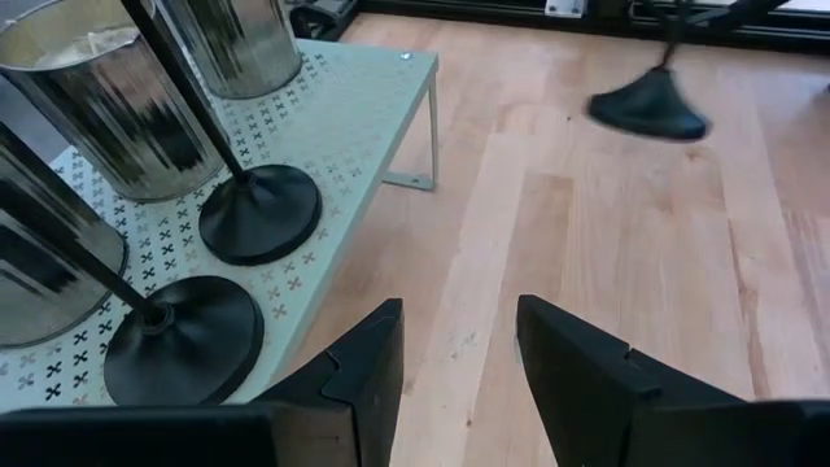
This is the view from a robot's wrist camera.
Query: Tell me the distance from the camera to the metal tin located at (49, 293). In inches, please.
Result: 7.5 inches
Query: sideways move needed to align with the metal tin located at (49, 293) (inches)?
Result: 7.0 inches to the left
